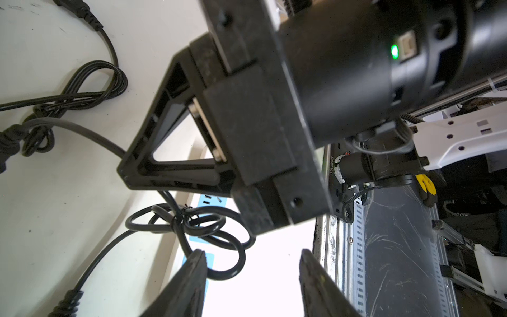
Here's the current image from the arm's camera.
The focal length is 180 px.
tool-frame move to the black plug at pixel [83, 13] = Left 20.4 cm, up 13.7 cm, forward 20.2 cm
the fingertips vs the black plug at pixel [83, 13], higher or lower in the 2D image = Lower
